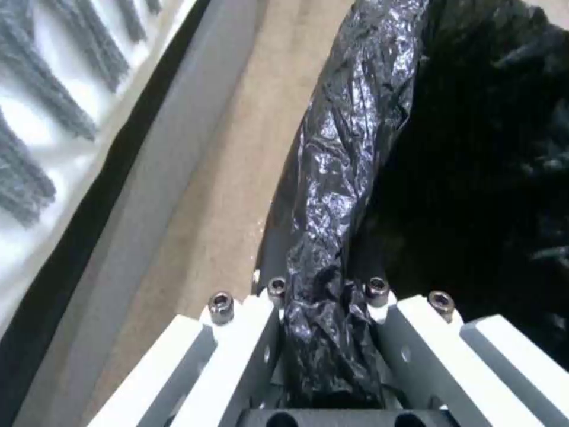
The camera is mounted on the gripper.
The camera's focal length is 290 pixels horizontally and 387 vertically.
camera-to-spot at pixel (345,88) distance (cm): 11.8
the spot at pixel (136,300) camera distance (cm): 56.3
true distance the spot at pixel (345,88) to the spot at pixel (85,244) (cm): 39.5
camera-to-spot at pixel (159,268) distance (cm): 59.3
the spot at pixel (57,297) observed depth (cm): 34.1
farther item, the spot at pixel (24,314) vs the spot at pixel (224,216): spot at pixel (224,216)
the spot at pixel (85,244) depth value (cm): 37.9
